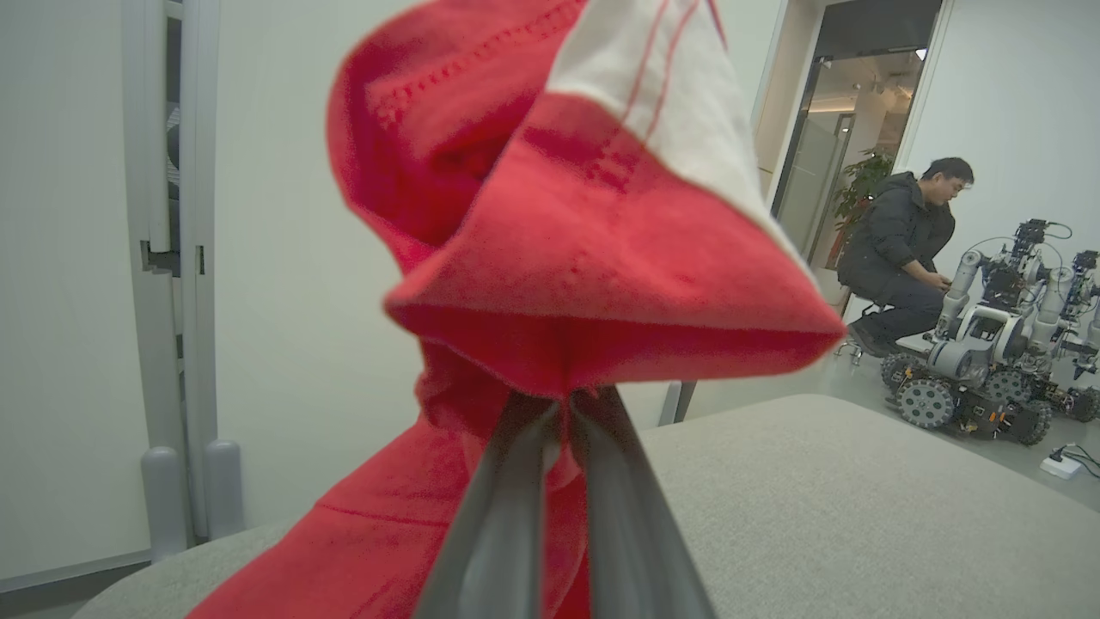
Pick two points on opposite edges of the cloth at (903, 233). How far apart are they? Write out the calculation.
True span ≈ 58.1 cm
Edges: (869, 298), (923, 197)
Apparent span = √((923 − 869)² + (298 − 197)²) = 115 px
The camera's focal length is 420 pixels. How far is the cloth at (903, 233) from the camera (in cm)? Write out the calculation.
Distance = focal length × true span ÷ apparent span = 420 × 58.1 ÷ 115 = 212.2 cm
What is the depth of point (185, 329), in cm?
49.9
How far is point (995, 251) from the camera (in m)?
1.786
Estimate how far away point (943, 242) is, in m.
2.224
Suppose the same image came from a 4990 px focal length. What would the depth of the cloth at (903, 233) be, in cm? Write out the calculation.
Distance = focal length × true span ÷ apparent span = 4990 × 58.1 ÷ 115 = 2521.0 cm
